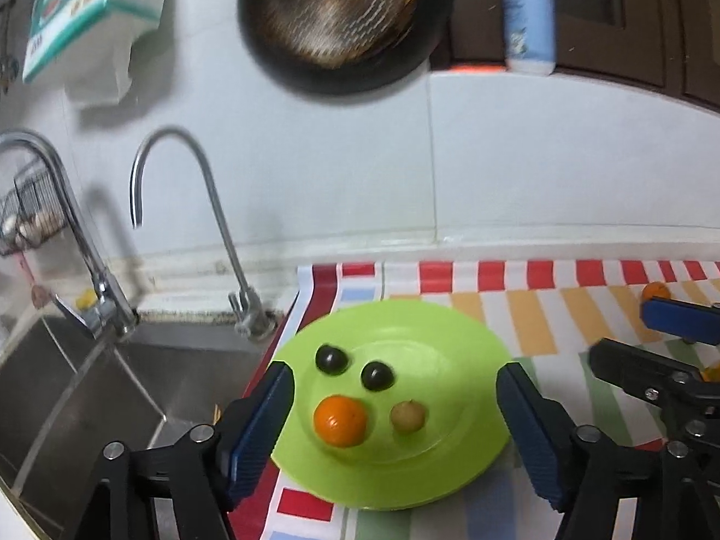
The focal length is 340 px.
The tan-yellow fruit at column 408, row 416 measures 2.9 cm across.
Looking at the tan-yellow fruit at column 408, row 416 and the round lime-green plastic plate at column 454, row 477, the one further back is the tan-yellow fruit.
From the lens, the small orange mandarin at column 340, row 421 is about 22.0 cm away.
